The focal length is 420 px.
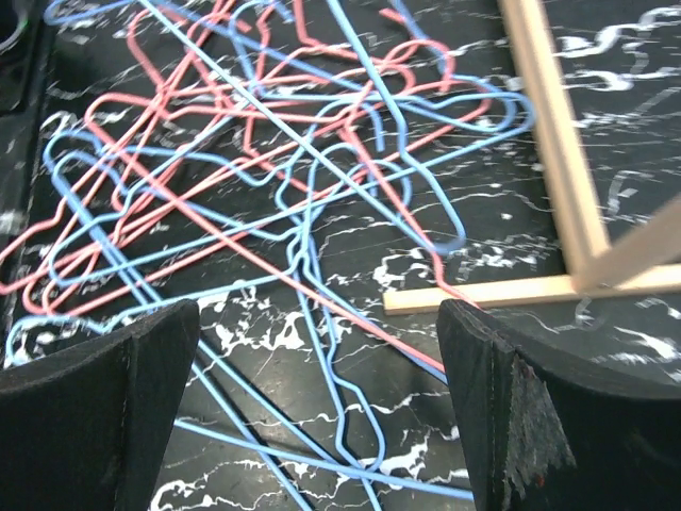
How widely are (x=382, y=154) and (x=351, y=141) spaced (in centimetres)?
3.5

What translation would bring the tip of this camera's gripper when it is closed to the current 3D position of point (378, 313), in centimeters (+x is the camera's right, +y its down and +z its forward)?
(3.5, 2.3, 15.8)

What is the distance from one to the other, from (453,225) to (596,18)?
0.229 meters

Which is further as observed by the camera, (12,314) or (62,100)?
(62,100)

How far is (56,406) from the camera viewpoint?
7.1 cm

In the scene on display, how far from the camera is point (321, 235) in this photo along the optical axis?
33.1cm

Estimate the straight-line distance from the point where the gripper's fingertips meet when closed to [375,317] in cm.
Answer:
16.2

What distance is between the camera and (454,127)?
34.3 centimetres

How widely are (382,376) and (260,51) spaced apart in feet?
1.041

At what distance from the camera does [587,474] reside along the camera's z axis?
2.66 inches

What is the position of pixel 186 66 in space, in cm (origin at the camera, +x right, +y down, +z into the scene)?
(-14.9, -18.6, 40.1)

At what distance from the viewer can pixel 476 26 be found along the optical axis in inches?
14.66

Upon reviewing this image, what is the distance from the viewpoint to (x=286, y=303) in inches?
12.55

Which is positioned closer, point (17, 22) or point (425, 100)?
point (425, 100)

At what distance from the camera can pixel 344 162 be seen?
34.9cm

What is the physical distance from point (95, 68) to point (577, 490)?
51.6 cm

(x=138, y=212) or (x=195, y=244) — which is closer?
(x=195, y=244)

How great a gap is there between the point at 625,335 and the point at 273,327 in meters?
0.244

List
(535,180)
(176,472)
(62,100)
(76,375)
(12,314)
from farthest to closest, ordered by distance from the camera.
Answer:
1. (62,100)
2. (12,314)
3. (535,180)
4. (176,472)
5. (76,375)

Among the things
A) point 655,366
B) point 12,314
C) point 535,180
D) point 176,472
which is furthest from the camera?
point 12,314

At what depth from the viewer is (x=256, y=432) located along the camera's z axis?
293 mm

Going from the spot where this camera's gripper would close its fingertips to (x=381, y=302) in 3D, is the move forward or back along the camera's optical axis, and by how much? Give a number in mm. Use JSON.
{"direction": "forward", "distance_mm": 159}

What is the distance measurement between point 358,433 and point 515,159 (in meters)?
0.238

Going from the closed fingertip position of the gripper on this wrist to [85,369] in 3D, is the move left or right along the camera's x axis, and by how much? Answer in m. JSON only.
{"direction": "left", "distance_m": 0.042}

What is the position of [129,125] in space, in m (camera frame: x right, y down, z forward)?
(-0.202, -0.128, 0.395)

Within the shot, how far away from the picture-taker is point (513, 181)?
322 millimetres

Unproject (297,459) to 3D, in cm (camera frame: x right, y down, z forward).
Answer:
(-2.9, 13.0, 27.1)
